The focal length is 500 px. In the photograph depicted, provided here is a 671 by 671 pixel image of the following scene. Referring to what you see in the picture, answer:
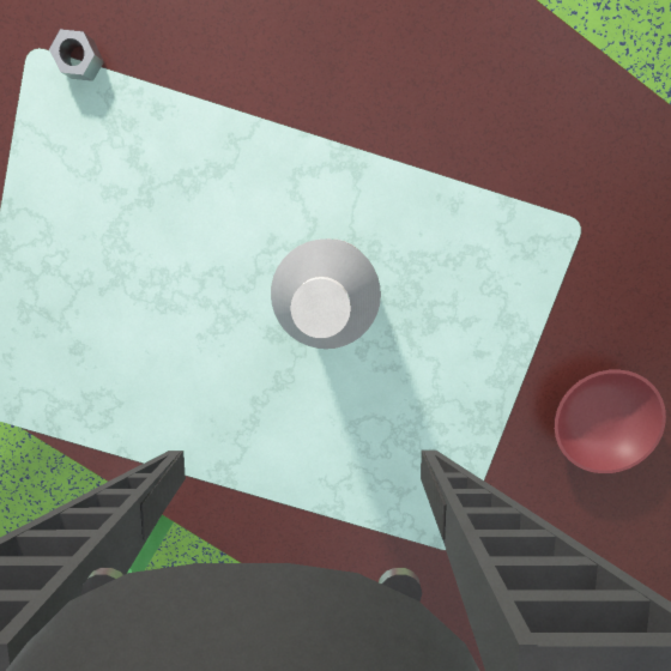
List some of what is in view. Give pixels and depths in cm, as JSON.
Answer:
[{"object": "bottle", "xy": [324, 295], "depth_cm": 24.9}, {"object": "bowl", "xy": [610, 421], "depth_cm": 46.7}, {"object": "nut", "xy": [65, 52], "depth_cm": 41.1}]

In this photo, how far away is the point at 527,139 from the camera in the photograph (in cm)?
42.5

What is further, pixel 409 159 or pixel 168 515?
pixel 168 515

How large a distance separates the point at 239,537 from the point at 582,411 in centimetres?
35.6

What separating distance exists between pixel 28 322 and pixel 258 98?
0.293m

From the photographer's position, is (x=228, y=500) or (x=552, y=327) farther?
(x=228, y=500)

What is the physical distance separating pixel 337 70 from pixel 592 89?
0.214 m

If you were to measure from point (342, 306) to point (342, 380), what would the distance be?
0.226 m

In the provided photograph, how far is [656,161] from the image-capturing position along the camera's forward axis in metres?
0.426

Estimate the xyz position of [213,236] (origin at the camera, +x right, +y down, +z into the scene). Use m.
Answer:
(-0.109, -0.088, 0.445)

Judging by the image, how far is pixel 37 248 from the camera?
451mm

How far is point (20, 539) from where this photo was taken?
93 mm

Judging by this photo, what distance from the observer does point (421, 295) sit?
0.451 m

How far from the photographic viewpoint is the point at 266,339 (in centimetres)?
46.2

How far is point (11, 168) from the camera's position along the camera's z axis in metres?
0.438

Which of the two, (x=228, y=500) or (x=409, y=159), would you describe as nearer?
(x=409, y=159)

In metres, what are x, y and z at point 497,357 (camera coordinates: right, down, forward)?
(0.150, 0.020, 0.461)

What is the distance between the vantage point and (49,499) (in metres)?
1.285
